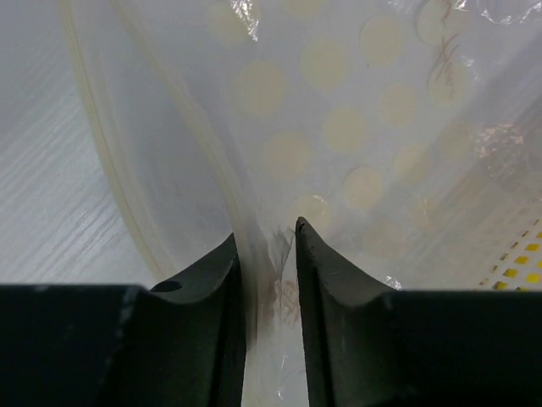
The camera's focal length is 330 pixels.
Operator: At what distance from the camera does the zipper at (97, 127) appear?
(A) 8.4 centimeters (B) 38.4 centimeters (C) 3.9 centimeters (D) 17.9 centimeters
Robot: (D)
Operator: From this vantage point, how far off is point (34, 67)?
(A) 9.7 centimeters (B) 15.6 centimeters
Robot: (B)
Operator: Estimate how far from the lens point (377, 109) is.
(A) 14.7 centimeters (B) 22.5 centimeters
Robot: (B)
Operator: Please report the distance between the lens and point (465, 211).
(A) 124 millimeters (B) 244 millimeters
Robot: (B)
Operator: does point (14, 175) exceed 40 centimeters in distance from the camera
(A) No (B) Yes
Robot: (A)
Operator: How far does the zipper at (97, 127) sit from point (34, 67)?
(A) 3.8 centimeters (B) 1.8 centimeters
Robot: (A)
